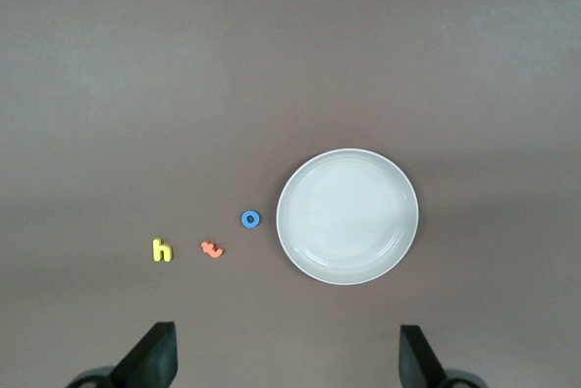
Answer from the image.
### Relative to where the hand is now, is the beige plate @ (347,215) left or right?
right

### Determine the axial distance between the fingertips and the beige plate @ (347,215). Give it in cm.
about 38.4 cm

